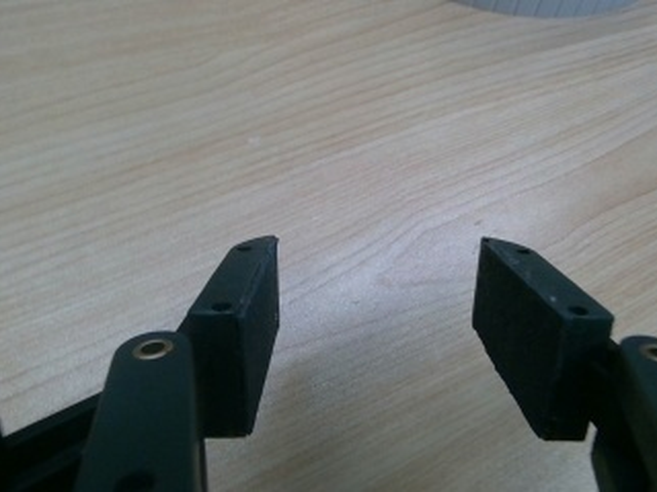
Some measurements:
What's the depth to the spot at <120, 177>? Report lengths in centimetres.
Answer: The spot at <120, 177> is at a depth of 15.6 cm.
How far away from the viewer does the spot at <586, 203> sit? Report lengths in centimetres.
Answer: Along the camera's viewing axis, the spot at <586, 203> is 15.5 cm out.
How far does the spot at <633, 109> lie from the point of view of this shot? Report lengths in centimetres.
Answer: Measured from the camera, the spot at <633, 109> is 18.3 cm away.
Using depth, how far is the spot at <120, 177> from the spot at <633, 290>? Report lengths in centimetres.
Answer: The spot at <633, 290> lies at a distance from the spot at <120, 177> of about 17.3 cm.
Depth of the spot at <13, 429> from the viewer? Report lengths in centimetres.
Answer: The spot at <13, 429> is at a depth of 11.0 cm.
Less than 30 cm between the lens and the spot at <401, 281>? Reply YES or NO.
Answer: YES
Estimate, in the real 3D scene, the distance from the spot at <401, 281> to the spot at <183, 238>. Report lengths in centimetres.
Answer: Measured in 3D, the distance from the spot at <401, 281> to the spot at <183, 238> is 7.1 cm.
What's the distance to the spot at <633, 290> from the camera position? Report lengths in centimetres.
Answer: The distance from the camera to the spot at <633, 290> is 13.6 cm.
